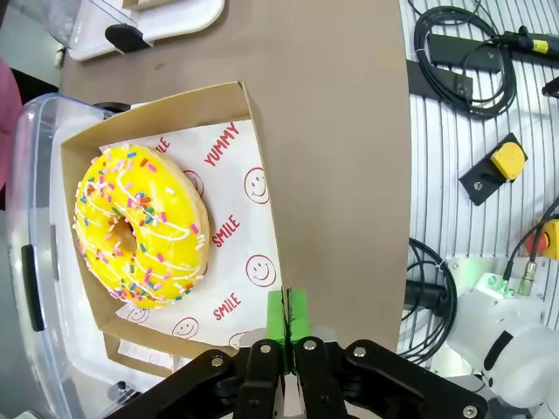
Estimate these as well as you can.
<question>Estimate the real-world distance between the spot at pixel 318,237 and the spot at pixel 358,386. In centimetres, please. A rough figure will do. Leave out the unit.</question>
<answer>32</answer>
<question>Depth reading at the spot at pixel 524,310 in centimetres? A rough figure will do. Leave out the unit.</question>
<answer>35</answer>
<question>So which is further, the spot at pixel 358,386 or the spot at pixel 442,271?</question>
<answer>spot at pixel 442,271</answer>
<question>Which of the spot at pixel 213,126 and the spot at pixel 79,16 is at the front, depth-wise?</question>
<answer>spot at pixel 213,126</answer>
<question>How far is the spot at pixel 466,202 from me, looking through this camera in centimetres? A rough figure will do. Leave out the unit.</question>
<answer>49</answer>
<question>Not the pixel distance, the real one: how far is the spot at pixel 524,310 from the spot at pixel 466,202 in centimetres? A rough figure will do. Leave out the unit.</question>
<answer>22</answer>
<question>So how far away from us is the spot at pixel 318,237 in this picture in centimetres? A rough figure will do. Leave out the unit.</question>
<answer>39</answer>
